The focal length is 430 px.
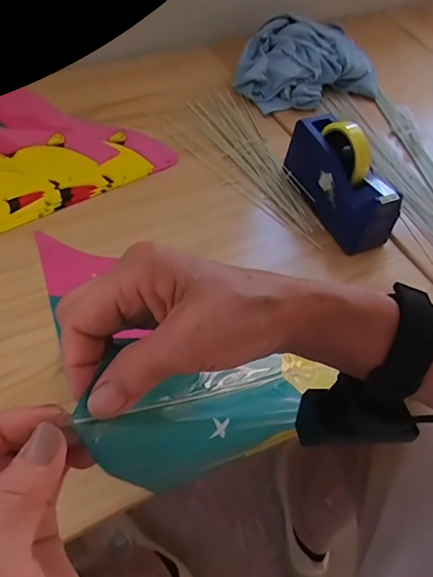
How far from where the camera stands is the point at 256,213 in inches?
26.31

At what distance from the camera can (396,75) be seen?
1050mm

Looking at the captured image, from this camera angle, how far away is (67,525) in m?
0.403

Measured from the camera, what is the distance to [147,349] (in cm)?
19.9

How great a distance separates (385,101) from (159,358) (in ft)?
2.746

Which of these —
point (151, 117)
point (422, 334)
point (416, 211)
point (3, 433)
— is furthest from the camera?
point (151, 117)

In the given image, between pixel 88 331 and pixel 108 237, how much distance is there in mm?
420

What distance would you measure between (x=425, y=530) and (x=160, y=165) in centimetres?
59.3

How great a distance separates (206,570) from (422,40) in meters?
1.237

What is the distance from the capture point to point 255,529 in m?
0.863

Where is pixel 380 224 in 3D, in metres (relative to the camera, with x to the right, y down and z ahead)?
(0.227, -0.089, 0.598)

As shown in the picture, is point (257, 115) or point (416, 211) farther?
point (257, 115)

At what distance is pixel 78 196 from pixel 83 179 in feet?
0.119

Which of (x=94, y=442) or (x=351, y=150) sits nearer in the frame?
(x=94, y=442)

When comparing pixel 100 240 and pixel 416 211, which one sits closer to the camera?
pixel 100 240

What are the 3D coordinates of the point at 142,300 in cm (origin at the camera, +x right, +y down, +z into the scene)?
(-3.5, 0.6, 20.3)

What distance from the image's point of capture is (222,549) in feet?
2.762

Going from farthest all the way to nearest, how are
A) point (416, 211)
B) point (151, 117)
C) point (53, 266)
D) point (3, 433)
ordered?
point (151, 117), point (416, 211), point (53, 266), point (3, 433)

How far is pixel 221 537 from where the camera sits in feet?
2.810

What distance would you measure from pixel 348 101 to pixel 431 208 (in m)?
0.296

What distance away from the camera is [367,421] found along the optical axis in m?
0.248

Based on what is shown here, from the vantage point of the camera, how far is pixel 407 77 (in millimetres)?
1013

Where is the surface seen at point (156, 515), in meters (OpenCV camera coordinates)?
(-0.123, 0.462, 0.877)
